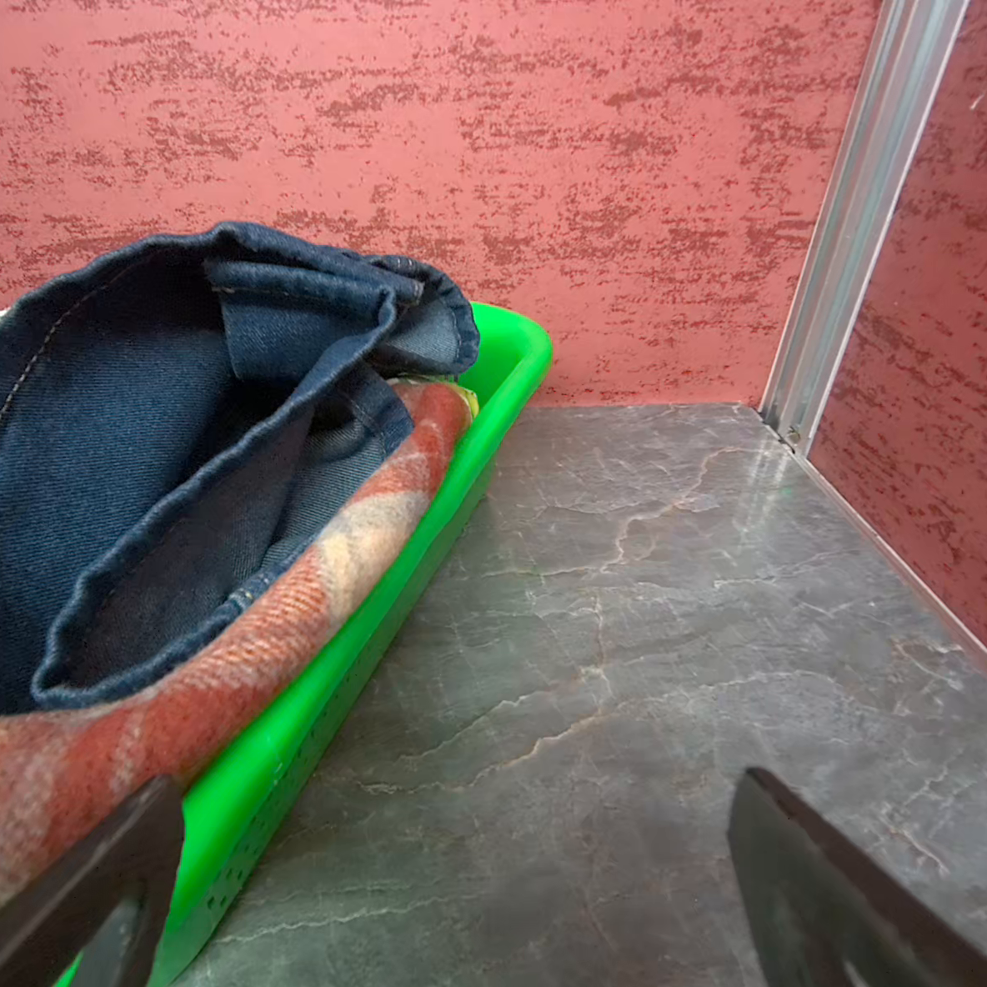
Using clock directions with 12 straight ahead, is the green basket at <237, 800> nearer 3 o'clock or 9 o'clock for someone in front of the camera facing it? 3 o'clock
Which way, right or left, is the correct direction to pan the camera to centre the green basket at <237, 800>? left
